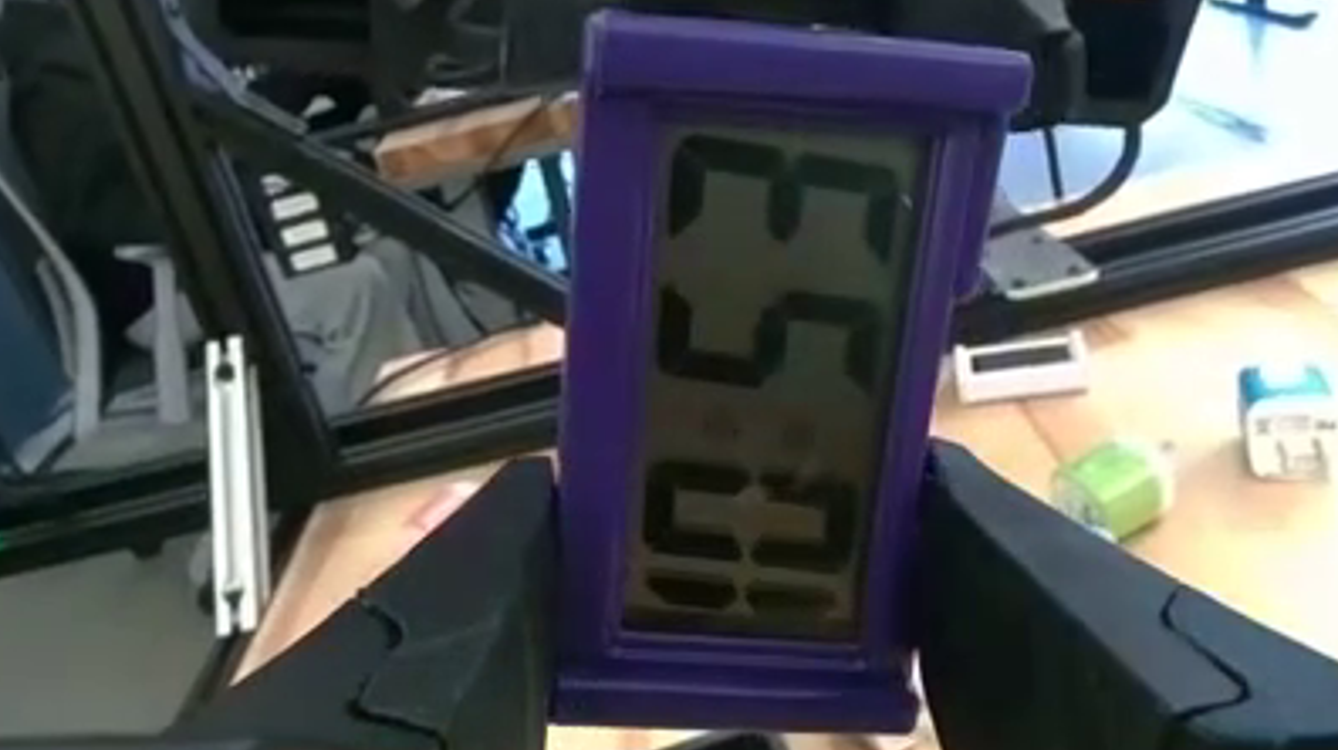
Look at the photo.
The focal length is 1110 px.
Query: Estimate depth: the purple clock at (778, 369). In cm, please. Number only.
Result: 9.2
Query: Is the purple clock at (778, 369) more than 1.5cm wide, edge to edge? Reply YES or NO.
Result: YES.
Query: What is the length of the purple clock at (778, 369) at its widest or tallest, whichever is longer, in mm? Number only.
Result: 59
